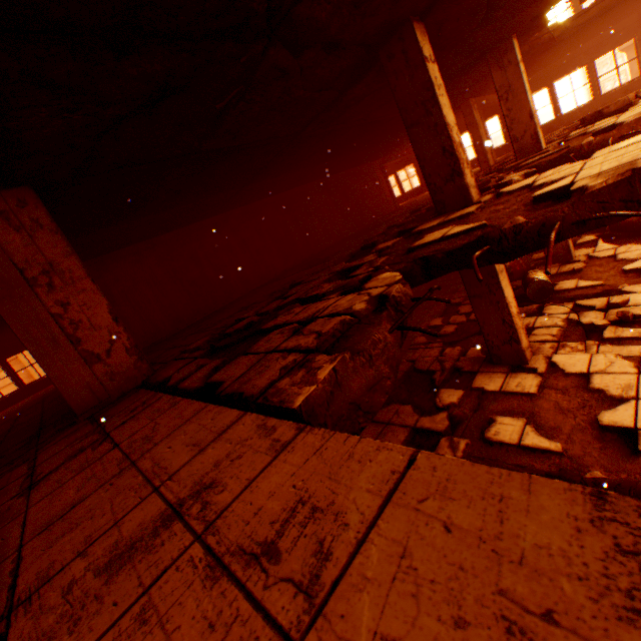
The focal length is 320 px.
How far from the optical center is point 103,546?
1.26 m

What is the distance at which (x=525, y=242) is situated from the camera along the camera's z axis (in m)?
2.85

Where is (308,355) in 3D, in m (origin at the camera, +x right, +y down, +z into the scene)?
(-0.08, 0.24, 2.19)

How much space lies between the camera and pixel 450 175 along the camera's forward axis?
500 cm

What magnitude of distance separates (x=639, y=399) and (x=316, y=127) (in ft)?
23.3

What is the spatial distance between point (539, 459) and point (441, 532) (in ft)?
14.4

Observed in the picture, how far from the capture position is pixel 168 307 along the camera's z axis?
366 inches

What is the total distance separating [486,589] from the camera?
0.58 metres

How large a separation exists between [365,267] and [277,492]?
10.9 ft

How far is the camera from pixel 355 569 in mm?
728

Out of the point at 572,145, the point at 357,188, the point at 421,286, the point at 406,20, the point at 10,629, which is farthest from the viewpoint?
the point at 357,188

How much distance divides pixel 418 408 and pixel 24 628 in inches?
230

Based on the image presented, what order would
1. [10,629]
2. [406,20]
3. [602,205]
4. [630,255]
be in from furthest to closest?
[630,255] > [406,20] > [602,205] > [10,629]

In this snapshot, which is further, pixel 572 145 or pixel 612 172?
pixel 572 145

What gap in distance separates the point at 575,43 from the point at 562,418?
598 inches

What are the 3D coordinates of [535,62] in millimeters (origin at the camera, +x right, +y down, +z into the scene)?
(7860, -9436, 11727)

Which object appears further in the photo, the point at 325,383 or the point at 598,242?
the point at 598,242

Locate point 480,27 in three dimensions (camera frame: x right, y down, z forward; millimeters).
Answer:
(2876, -5274, 5770)

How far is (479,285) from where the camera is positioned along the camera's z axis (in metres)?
5.57

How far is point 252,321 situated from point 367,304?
2305 millimetres

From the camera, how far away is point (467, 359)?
6.70 m

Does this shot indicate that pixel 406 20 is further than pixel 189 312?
No

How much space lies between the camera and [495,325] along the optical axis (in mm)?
5730
